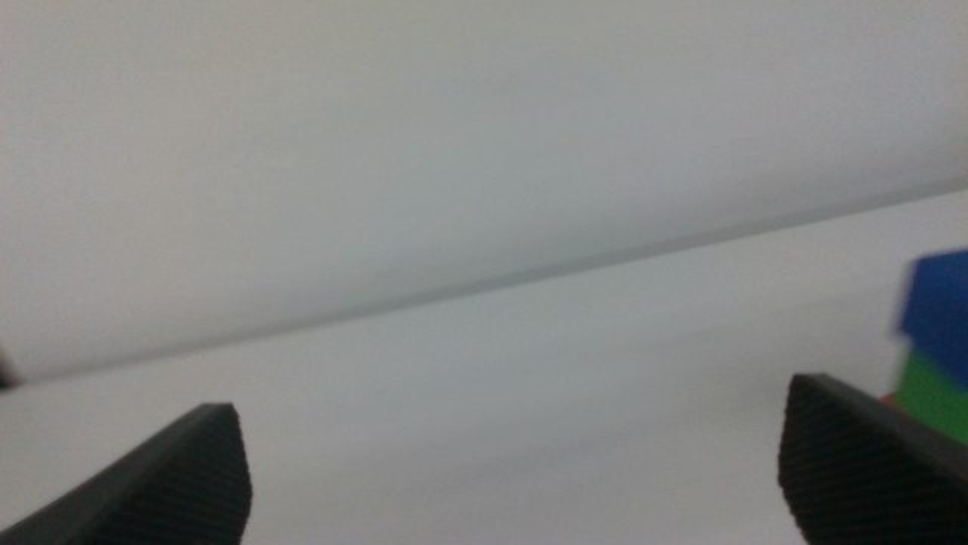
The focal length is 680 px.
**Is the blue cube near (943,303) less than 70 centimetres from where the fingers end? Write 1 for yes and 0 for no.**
1

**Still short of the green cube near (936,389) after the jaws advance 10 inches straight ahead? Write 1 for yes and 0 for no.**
0

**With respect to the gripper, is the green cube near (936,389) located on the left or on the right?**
Right

